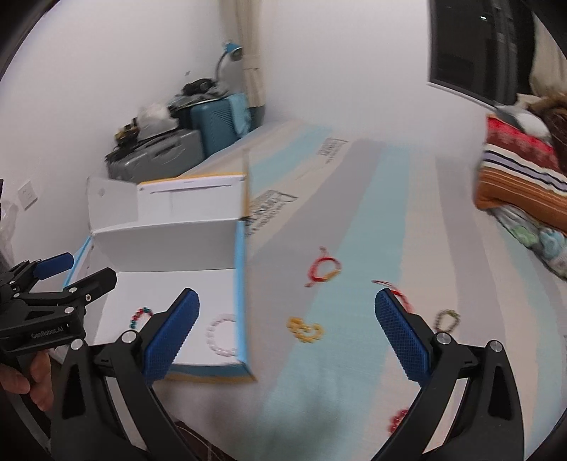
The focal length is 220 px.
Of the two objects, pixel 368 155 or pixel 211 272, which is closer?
pixel 211 272

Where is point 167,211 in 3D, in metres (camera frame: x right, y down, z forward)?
(-0.344, -0.056, 0.543)

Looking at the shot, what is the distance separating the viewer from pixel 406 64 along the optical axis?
760 mm

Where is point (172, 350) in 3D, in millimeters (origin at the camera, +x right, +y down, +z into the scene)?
(-51, 51, 74)

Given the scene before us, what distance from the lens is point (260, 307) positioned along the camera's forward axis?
1.175ft

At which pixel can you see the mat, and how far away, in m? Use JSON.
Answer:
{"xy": [354, 220], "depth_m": 0.569}

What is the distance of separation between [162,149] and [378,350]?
100.0 cm

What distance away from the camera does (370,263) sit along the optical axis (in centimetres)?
44.1

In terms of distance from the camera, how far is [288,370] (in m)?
0.27

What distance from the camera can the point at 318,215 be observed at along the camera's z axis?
58.4 cm

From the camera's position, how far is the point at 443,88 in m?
0.74

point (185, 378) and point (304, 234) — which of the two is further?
point (304, 234)

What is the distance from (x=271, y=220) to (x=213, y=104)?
79.9cm

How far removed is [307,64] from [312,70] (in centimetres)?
4.8

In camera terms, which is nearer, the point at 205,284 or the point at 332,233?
the point at 205,284

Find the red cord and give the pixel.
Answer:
(323, 270)

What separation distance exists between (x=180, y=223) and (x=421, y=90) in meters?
1.22

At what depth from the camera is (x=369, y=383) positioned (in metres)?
0.25

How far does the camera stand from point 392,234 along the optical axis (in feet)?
1.72
